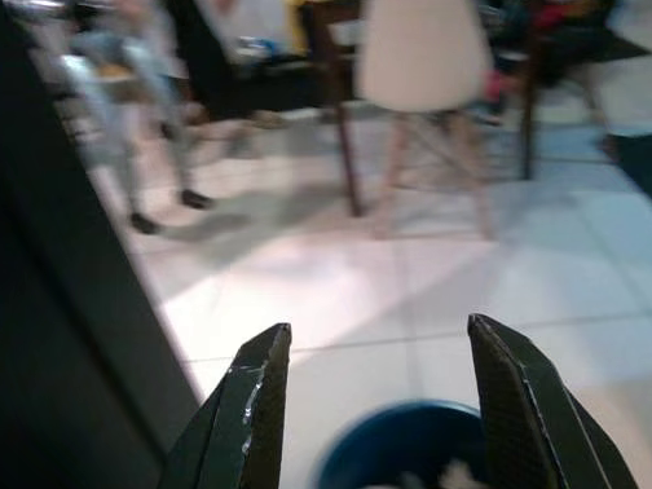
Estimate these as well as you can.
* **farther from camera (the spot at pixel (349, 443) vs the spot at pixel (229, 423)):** The spot at pixel (349, 443)
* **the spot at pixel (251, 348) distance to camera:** 10 cm
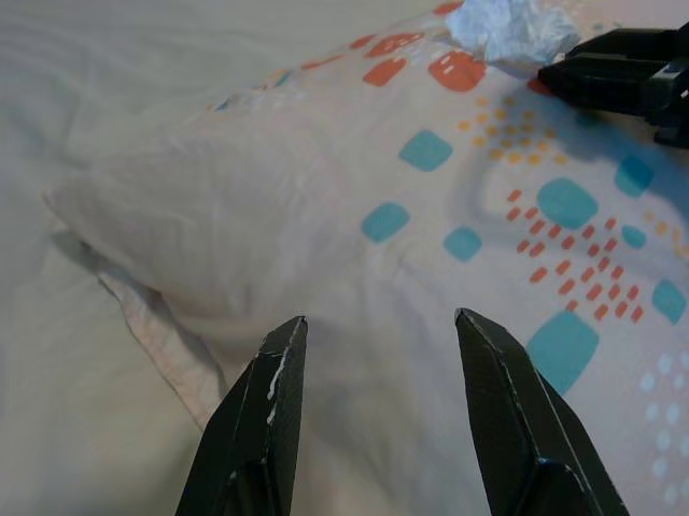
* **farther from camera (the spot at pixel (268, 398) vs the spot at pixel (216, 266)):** The spot at pixel (216, 266)
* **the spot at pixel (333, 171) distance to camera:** 22 cm
